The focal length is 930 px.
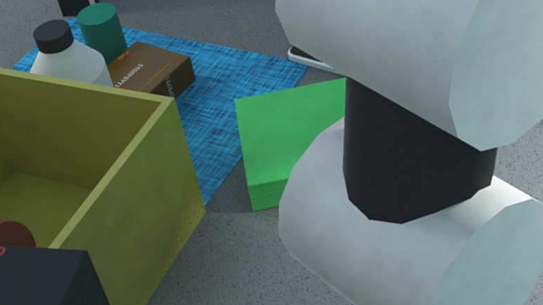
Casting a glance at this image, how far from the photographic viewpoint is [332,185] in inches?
18.81

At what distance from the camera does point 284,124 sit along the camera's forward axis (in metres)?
0.780

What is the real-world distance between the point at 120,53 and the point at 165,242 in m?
0.279

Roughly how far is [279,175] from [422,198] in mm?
304

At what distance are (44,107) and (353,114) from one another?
37.7cm

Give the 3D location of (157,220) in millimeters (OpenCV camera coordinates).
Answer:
(-85, 51, 689)

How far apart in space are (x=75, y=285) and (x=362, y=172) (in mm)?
159

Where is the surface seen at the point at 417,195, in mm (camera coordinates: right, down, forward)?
(69, 20, 438)

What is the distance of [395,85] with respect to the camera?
0.392 metres

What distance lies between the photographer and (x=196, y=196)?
74.0 centimetres

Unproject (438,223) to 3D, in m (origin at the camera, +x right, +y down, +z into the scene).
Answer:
(0.079, 0.034, 0.439)

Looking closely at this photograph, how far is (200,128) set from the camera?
84.1cm

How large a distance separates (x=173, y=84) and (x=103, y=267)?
276mm

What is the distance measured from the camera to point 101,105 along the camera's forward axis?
71.1 centimetres

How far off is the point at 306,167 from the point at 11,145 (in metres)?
0.396

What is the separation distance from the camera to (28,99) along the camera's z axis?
74.7 centimetres

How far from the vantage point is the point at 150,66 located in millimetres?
873

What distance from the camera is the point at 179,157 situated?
70.3 centimetres
